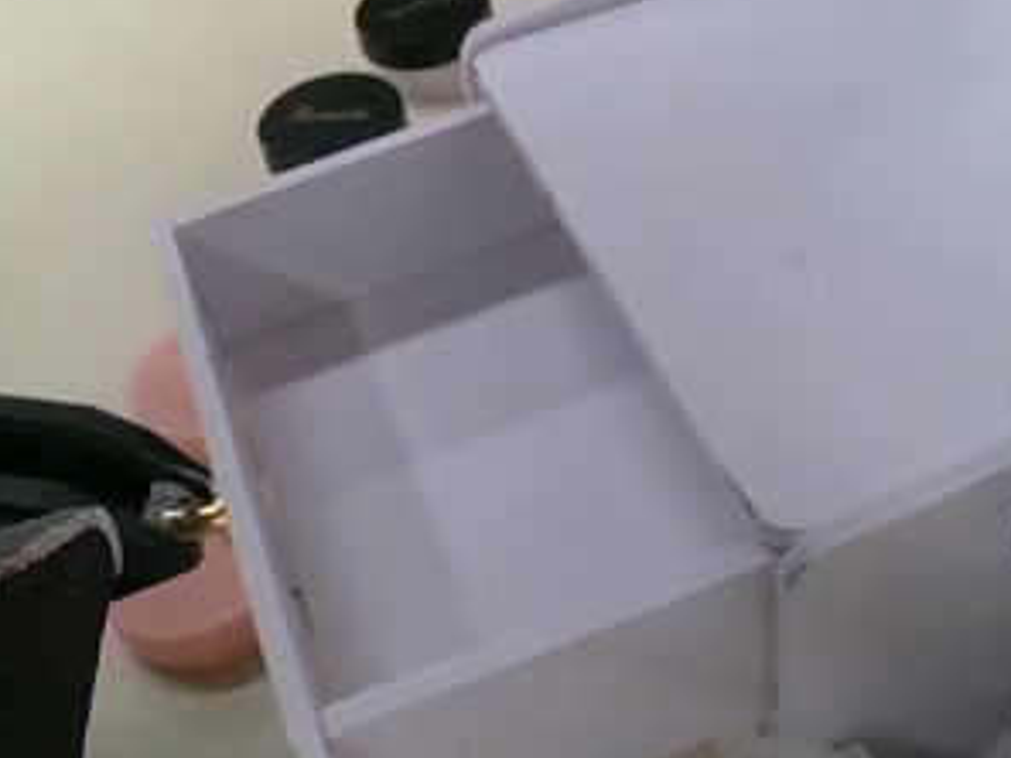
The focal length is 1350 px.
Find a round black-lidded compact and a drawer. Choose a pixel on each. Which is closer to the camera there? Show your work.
Round black-lidded compact: pixel (326, 114), depth ≈ 47.7 cm
Drawer: pixel (507, 575), depth ≈ 26.4 cm
Compare the depths: 26.4 < 47.7
Closer to the camera: drawer
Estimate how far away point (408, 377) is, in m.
0.31
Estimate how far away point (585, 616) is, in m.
0.21
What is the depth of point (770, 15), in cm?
29.9
